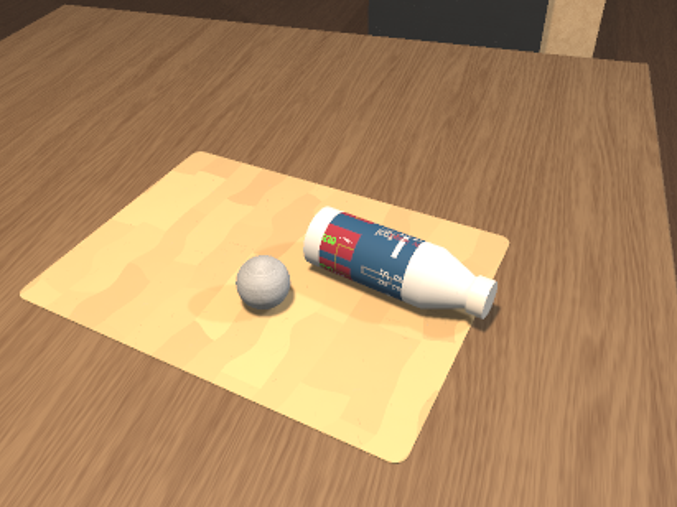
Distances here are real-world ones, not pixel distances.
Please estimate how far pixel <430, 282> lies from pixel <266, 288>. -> 12.4 cm
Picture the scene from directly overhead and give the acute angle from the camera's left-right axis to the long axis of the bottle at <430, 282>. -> 32 deg
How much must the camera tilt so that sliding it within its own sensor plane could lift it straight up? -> 41 deg
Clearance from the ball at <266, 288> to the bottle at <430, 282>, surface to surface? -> 2.3 cm
